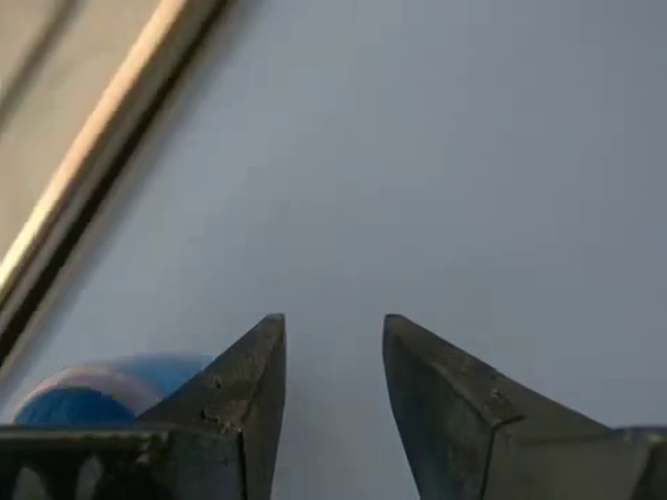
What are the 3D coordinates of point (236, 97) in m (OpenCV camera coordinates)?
(-0.057, -0.090, 0.262)

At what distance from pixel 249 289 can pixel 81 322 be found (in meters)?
0.115

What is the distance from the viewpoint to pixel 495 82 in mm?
237

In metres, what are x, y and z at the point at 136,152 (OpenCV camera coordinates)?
(-0.123, -0.061, 0.270)

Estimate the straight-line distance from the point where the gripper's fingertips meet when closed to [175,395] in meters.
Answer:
0.051

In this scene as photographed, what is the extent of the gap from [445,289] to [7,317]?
0.273m

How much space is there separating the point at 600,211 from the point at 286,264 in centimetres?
15.6

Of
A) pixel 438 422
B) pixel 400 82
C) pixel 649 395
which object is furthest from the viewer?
pixel 400 82

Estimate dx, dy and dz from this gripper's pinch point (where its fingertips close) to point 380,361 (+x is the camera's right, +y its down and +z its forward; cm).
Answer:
(2.3, 3.7, 12.3)

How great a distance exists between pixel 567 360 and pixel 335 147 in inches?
6.13

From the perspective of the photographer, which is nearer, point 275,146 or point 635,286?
point 635,286

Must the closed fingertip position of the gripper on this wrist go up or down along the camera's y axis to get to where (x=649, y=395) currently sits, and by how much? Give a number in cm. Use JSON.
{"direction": "down", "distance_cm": 4.5}

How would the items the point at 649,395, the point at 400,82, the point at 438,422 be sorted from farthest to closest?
the point at 400,82
the point at 649,395
the point at 438,422

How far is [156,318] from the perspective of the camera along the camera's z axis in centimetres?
25.8

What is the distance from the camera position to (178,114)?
0.267 metres

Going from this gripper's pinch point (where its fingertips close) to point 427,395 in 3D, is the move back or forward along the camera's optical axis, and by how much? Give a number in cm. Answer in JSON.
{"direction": "back", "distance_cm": 3.0}

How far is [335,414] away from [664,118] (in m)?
0.212

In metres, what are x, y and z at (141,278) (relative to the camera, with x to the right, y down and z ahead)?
(-0.116, 0.017, 0.262)

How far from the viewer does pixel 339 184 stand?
0.809 feet

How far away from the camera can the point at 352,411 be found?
23.4 centimetres

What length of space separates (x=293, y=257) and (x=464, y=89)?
0.411ft

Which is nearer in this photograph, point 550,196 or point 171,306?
point 550,196

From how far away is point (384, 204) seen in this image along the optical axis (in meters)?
0.241

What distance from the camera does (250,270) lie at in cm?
25.0

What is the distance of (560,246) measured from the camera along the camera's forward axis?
224 mm

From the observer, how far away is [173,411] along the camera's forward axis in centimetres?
6.0
